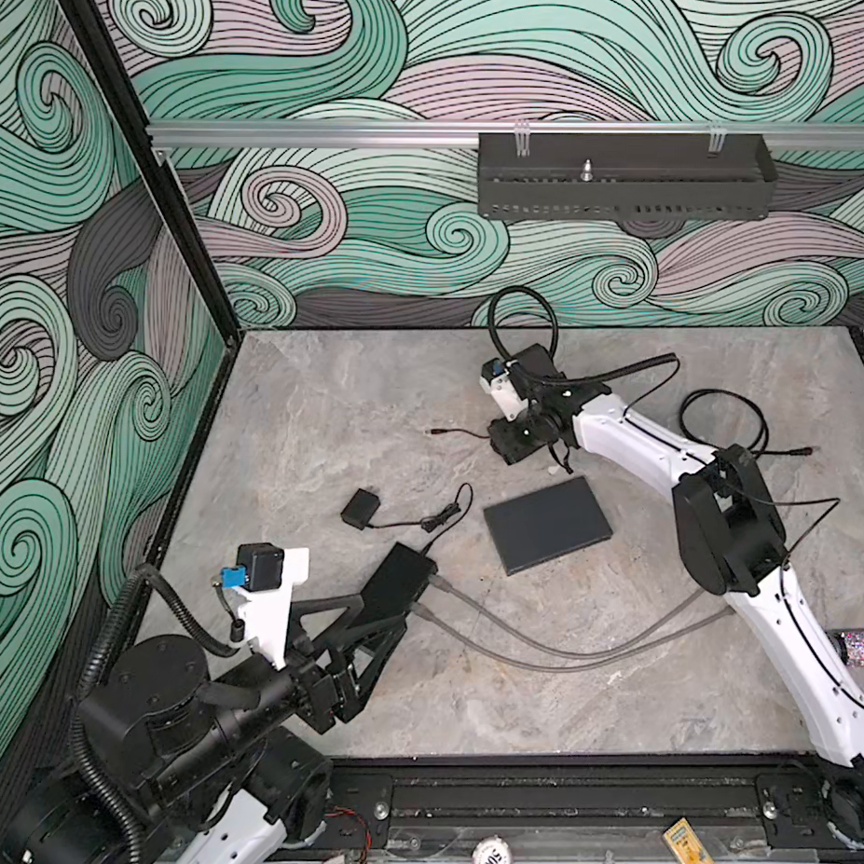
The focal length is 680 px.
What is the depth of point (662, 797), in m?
0.78
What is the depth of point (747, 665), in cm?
85.9
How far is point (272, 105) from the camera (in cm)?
96.6
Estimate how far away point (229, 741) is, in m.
0.49
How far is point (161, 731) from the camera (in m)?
0.43
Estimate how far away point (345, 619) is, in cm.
62.4
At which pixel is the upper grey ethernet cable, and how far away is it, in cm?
(445, 586), 92.2 cm
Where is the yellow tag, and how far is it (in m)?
(693, 857), 0.711 m
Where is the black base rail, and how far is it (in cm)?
(588, 805), 76.4 cm
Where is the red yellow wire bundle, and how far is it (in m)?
(337, 810), 0.738 m
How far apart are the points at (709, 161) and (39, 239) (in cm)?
87.0
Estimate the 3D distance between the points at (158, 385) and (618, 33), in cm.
84.9
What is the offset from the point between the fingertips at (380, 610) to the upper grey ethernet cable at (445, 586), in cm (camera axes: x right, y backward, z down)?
2.2, -30.9, 7.1
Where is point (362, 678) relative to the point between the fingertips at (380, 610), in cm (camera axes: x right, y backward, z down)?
-0.3, 5.9, 3.7
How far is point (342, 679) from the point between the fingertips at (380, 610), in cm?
9.2
